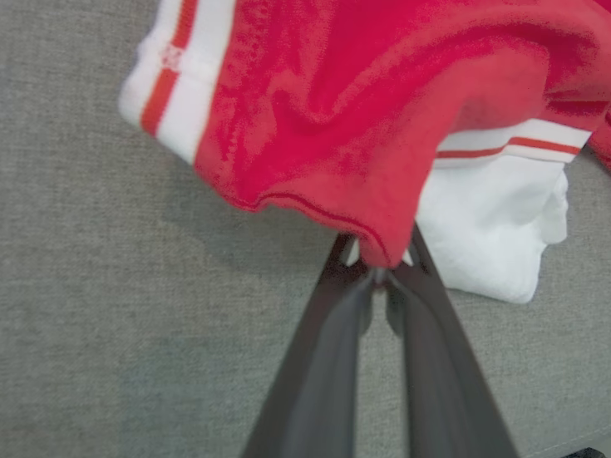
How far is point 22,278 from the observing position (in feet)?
0.43

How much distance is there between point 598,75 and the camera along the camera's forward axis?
0.423 feet

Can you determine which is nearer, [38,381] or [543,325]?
[38,381]

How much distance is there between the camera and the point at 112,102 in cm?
14.2

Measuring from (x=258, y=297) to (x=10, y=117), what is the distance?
3.78 inches

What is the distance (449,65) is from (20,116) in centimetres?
13.2

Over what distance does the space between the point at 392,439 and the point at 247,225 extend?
103mm

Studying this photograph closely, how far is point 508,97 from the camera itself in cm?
12.1

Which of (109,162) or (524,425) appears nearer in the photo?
(109,162)

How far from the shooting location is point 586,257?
0.20 meters

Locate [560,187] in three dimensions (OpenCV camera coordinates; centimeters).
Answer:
(12.3, -1.9, 17.9)

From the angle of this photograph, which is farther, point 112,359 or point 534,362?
point 534,362

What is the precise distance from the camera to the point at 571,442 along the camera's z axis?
195 mm

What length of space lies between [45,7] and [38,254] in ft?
0.27

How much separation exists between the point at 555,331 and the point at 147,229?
19.1cm

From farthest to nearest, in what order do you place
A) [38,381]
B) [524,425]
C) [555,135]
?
[524,425]
[555,135]
[38,381]

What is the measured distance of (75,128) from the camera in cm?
13.8

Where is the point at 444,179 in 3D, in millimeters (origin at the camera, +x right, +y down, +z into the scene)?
(53, -19, 148)

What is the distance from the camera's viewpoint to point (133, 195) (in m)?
0.14

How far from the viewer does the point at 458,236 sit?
0.16m

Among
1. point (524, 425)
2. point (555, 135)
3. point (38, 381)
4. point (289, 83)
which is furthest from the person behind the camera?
point (524, 425)

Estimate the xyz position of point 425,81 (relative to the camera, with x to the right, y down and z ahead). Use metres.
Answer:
(0.034, -0.042, 0.109)
